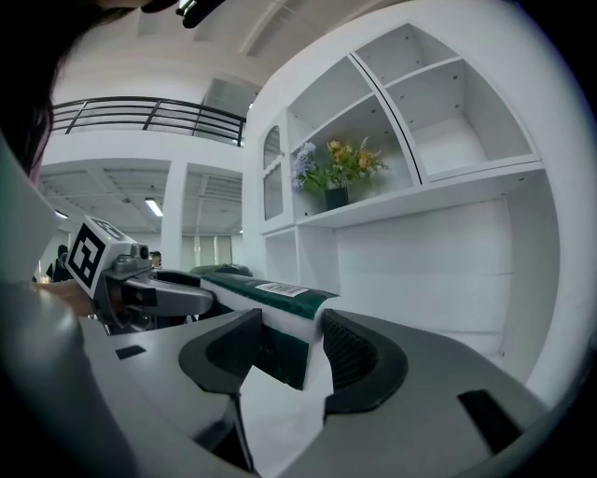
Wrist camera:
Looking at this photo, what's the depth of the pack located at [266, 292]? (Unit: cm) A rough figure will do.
11 centimeters or so.
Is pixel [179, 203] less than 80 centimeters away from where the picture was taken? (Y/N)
N
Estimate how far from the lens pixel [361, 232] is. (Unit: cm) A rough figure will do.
It's roughly 57 centimeters from the lens.
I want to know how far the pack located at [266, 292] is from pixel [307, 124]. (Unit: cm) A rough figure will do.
I get 88 centimeters.
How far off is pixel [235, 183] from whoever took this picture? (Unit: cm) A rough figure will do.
Its depth is about 222 centimeters.
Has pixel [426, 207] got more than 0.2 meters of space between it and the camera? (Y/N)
Y
